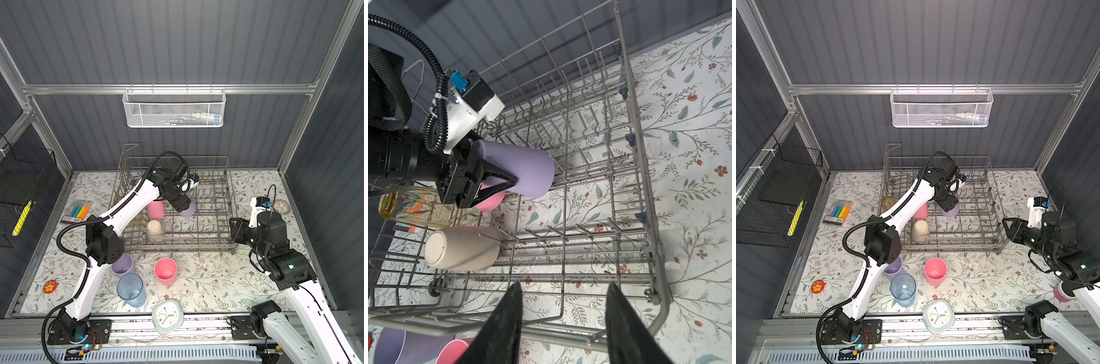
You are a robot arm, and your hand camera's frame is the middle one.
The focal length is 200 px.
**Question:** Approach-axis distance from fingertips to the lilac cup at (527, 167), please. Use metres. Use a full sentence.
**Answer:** Ignoring sideways offset, the lilac cup at (527, 167) is ahead of the fingertips along the gripper's axis by 0.246 m.

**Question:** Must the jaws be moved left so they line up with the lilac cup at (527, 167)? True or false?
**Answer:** true

